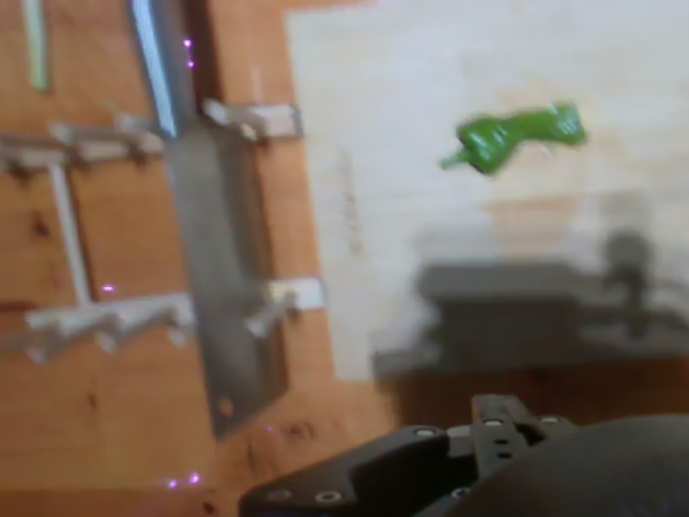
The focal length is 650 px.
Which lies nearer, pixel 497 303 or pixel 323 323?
pixel 497 303

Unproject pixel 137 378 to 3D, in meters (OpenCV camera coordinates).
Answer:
(-0.152, 0.088, 0.491)

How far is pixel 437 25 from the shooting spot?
411 mm

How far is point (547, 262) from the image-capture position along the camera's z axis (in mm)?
426

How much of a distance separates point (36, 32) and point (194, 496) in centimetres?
34.9

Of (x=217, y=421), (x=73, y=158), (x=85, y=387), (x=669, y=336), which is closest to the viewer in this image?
(x=217, y=421)

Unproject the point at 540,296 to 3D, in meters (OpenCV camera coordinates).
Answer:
(0.132, 0.026, 0.430)

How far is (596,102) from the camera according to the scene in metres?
0.405

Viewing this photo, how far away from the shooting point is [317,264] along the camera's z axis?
0.459 metres

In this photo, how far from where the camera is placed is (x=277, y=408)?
480 mm

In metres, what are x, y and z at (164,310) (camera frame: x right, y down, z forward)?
(-0.121, 0.035, 0.447)

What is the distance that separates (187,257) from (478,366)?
210 millimetres

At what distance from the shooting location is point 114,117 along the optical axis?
0.466 metres

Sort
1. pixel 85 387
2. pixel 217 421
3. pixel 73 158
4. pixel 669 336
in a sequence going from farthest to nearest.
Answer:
pixel 85 387 > pixel 73 158 > pixel 669 336 > pixel 217 421

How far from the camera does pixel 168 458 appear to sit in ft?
1.631

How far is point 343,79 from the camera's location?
0.424m

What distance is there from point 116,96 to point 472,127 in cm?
24.7

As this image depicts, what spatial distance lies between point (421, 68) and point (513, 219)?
0.377ft

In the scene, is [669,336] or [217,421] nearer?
[217,421]

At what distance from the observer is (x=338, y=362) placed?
45.8cm

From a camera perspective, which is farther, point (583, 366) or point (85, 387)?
point (85, 387)

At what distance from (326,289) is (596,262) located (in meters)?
0.182

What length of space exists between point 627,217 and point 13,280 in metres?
0.435
